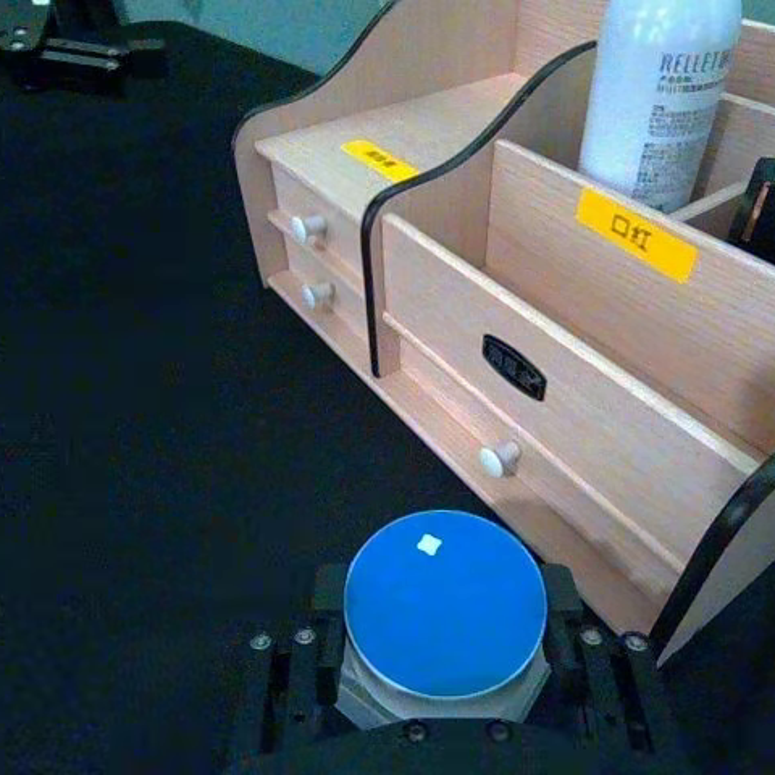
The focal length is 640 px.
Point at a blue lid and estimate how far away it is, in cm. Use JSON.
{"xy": [444, 612], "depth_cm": 14.7}
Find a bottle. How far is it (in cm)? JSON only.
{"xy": [664, 49], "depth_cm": 19.8}
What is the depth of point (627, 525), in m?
0.20
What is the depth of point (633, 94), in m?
0.21
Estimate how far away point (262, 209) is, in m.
0.33
